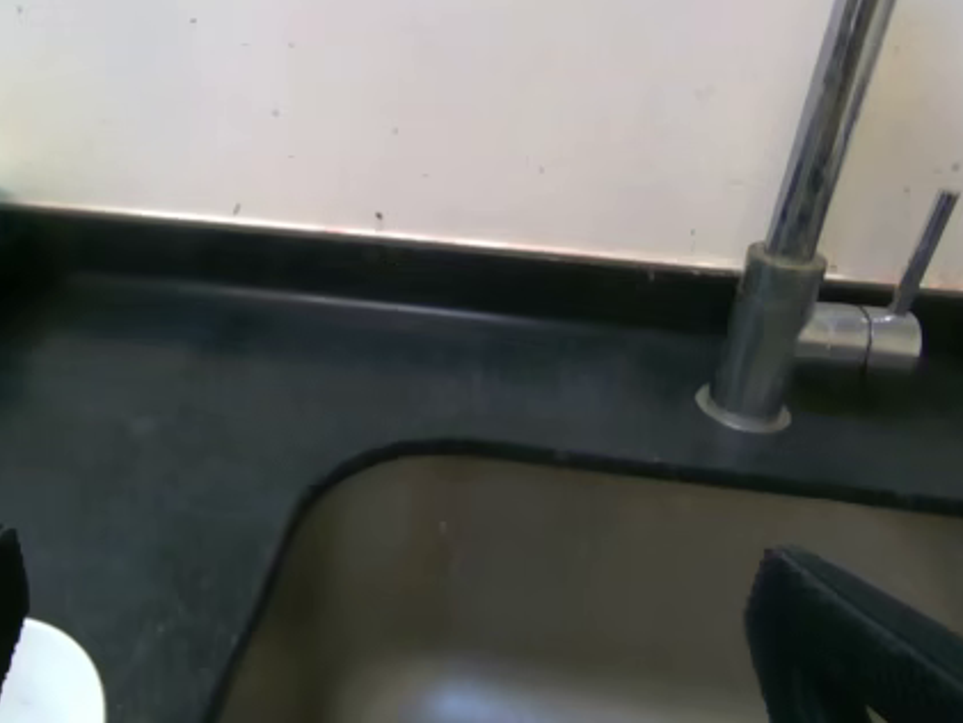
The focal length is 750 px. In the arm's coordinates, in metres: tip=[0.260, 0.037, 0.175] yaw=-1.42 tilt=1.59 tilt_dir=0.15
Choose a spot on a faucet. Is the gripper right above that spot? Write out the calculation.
Faucet: at (788, 330)
Going straight down, the gripper lands: below the picture
Offset right in the picture ≈ 0.195 m
Offset up in the picture ≈ 0.260 m
Picture right, in the arm's axes = (cos(yaw), sin(yaw)) = (cos(-1.42), sin(-1.42)) = (0.150, -0.989)
Picture up, in the arm's axes = (-sin(yaw), cos(yaw)) = (0.989, 0.150)
Move = offset right × picture right + offset up × picture up = 0.195 × (0.150, -0.989) + 0.260 × (0.989, 0.150) = (0.286, -0.154) m
Target = tip + move = (0.260, 0.037) + (0.286, -0.154) = (0.546, -0.117) m
Length of the move = √(0.286² + (-0.154)²) = 0.325 m
Lined up (within 0.02 m)? 0.325 ≥ 0.02, so no
